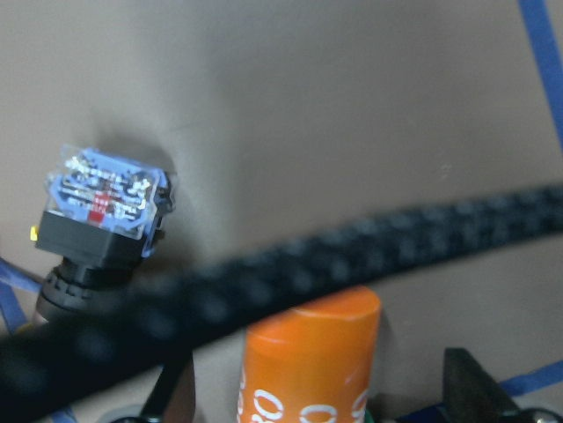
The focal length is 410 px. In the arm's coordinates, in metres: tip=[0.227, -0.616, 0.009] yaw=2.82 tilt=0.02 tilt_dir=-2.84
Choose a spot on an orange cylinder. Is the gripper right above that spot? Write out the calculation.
Orange cylinder: at (308, 354)
Spot straight below the gripper: (315, 359)
Error right in the picture: about -0.005 m
Error up in the picture: about 0.017 m
Picture right, in the arm's axes = (cos(yaw), sin(yaw)) = (cos(2.82), sin(2.82)) = (-0.949, 0.316)
Picture up, in the arm's axes = (-sin(yaw), cos(yaw)) = (-0.316, -0.949)
Move = error right * picture right + error up * picture up = -0.005 * (-0.949, 0.316) + 0.017 * (-0.316, -0.949) = (-0.001, -0.018) m
Goal = tip + move = (0.227, -0.616) + (-0.001, -0.018) = (0.226, -0.634) m
Distance to move = sqrt((-0.001)^2 + (-0.018)^2) = 0.018 m
Lined up (within 0.02 m)? 0.018 < 0.02, so yes
